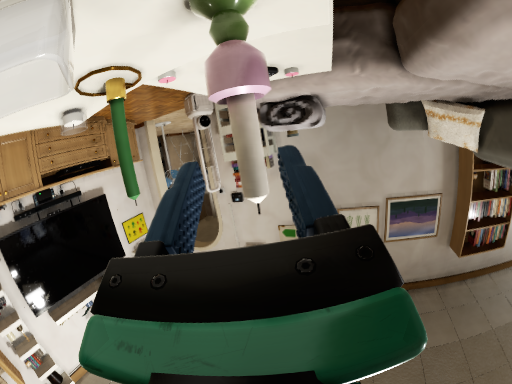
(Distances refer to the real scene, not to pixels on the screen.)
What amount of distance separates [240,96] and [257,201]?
2.85 inches

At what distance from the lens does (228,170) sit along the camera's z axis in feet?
8.132

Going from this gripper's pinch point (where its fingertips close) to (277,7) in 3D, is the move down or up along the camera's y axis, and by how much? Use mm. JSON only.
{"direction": "up", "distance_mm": 151}

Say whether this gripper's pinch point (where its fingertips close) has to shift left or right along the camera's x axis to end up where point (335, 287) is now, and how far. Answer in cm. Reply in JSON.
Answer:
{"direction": "right", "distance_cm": 2.5}

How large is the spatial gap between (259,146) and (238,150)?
1.4 centimetres

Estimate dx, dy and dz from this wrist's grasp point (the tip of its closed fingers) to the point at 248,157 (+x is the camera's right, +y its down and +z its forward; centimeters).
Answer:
(0.4, -0.9, 2.0)

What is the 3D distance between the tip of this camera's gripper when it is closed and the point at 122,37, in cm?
16.8

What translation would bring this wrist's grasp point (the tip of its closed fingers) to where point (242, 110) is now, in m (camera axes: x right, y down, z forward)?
(0.000, -0.039, 0.013)

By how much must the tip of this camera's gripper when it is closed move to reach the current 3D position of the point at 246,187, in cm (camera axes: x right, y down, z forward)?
(0.3, 1.1, 2.7)

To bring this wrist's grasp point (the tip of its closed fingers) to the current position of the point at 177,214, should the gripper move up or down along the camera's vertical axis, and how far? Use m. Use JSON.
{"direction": "down", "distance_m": 0.022}

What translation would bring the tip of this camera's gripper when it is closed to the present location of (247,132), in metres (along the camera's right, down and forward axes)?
(0.003, -0.025, 0.016)

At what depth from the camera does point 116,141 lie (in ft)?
0.772

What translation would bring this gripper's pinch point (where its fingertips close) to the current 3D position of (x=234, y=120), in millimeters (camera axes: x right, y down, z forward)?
(-5, -33, 16)

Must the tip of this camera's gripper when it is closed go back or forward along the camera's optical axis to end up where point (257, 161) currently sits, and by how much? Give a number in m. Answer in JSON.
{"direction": "forward", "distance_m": 0.022}

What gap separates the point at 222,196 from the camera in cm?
260.1

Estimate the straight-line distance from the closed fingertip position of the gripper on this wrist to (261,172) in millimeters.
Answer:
28

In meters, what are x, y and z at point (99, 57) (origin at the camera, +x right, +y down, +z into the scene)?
(-0.158, -0.136, 0.149)

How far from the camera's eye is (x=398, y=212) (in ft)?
6.478

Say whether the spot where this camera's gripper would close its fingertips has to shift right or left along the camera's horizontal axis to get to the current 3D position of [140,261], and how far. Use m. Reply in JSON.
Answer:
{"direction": "left", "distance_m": 0.023}

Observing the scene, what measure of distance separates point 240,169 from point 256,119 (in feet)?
0.116
